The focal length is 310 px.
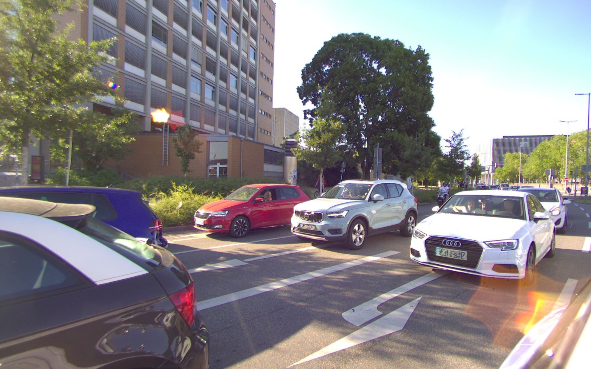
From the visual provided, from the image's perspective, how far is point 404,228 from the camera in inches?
346

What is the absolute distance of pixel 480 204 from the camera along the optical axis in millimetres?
6677

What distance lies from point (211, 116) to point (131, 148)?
2086 cm

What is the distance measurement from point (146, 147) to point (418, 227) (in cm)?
2885

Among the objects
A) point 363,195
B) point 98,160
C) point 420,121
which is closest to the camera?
point 363,195

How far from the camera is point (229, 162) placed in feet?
89.5

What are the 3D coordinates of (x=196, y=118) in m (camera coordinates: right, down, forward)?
(-13.00, -8.18, 41.64)

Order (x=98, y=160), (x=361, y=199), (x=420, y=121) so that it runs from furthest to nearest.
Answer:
(x=420, y=121) → (x=98, y=160) → (x=361, y=199)

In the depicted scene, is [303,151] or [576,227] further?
[303,151]

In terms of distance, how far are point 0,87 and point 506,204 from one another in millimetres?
11356

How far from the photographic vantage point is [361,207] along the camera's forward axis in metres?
7.20

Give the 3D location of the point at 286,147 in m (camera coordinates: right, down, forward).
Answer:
(-0.40, -2.41, 22.80)

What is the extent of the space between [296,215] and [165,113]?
33.3m

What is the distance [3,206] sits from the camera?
144cm

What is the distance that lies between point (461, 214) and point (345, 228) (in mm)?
2339

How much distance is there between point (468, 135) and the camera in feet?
104

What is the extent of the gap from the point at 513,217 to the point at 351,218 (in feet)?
9.71

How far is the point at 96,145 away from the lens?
23.4m

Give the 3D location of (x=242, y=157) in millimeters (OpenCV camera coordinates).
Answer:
(-4654, -2113, 28879)

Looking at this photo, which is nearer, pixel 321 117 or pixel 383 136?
pixel 321 117

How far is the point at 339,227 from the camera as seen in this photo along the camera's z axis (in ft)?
22.4

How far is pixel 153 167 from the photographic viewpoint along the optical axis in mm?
28969

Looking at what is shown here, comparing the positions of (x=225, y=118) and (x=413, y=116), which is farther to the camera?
(x=225, y=118)
